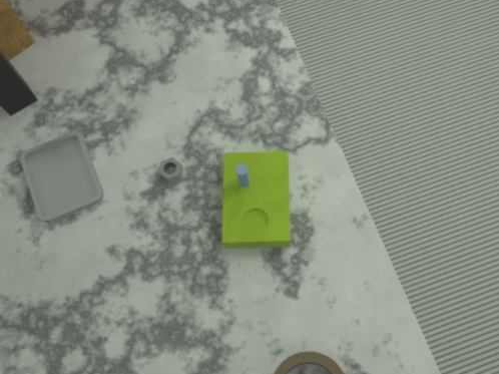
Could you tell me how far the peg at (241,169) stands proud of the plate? 1.8 in
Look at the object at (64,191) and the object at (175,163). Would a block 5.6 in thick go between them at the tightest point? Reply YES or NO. NO
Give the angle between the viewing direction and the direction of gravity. 24°
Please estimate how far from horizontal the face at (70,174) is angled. 0°
